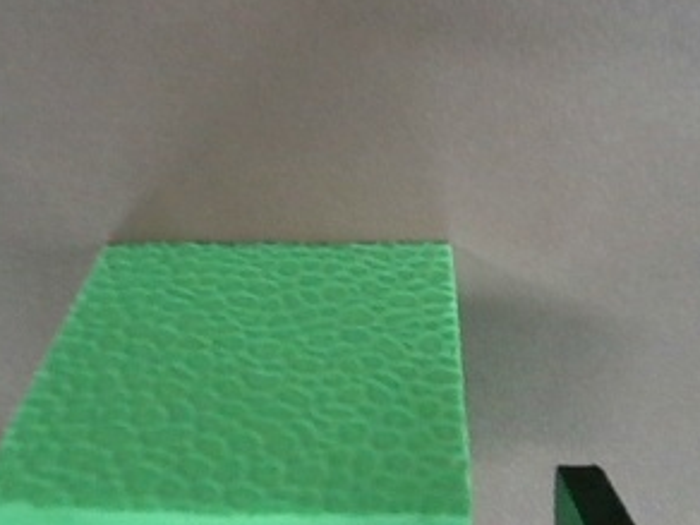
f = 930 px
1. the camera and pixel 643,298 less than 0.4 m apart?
yes
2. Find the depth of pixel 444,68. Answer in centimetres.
14.0 cm
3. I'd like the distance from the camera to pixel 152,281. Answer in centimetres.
14.8 cm
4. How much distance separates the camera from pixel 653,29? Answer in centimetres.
13.6 cm
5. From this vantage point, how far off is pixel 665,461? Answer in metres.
0.180 m
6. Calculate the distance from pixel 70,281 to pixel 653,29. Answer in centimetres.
10.6 cm
